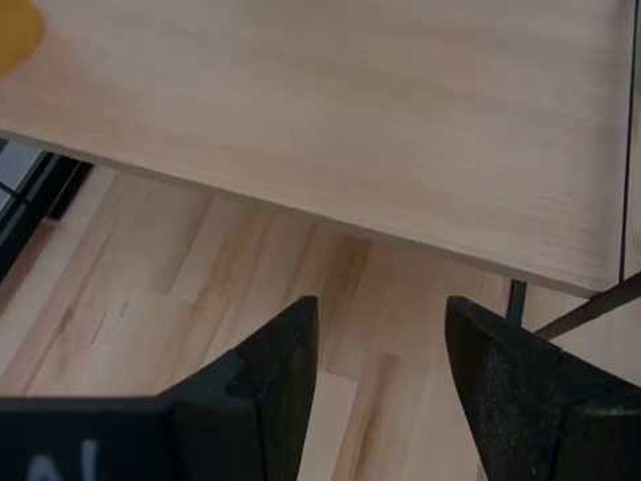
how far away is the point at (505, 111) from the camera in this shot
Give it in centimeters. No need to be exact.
22 cm
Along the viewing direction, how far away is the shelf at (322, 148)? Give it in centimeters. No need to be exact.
22 cm
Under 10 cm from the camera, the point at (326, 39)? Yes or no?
No
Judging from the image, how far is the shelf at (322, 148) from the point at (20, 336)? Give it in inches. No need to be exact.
11 in
